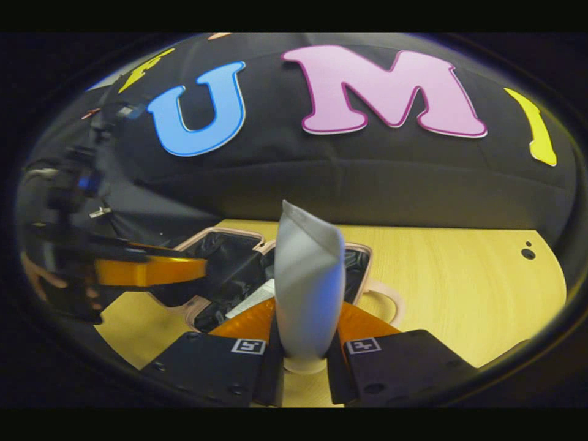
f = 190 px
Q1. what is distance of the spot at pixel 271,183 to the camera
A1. 0.48 metres.

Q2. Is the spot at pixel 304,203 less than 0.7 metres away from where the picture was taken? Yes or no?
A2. Yes.

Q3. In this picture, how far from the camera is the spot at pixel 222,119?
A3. 0.36 metres.

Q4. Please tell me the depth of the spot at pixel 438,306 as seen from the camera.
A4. 0.21 metres.

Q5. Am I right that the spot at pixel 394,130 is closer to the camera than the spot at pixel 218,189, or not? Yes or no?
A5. Yes.

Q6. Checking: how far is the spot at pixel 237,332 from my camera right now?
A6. 0.08 metres.

